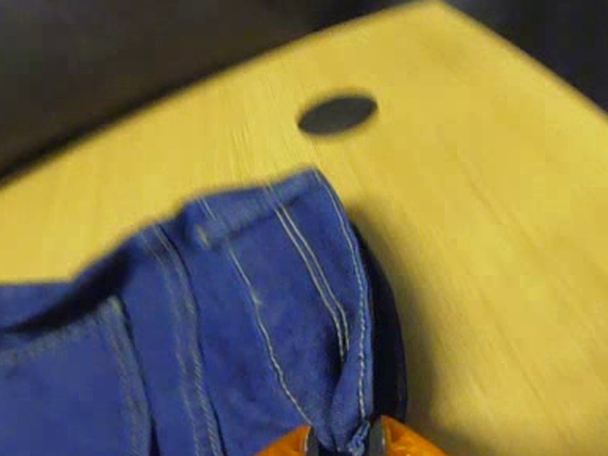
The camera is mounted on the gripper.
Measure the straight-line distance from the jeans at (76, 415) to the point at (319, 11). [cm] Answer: 42.2 centimeters
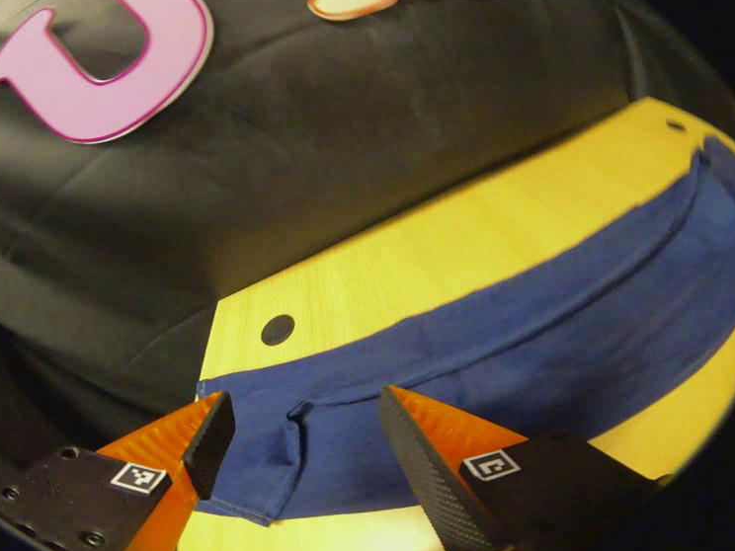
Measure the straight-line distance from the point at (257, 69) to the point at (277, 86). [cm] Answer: 3.0 centimeters
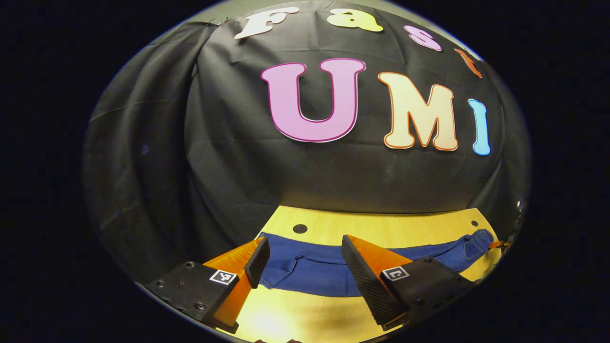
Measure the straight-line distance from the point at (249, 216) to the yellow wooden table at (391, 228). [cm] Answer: 61.0 centimeters
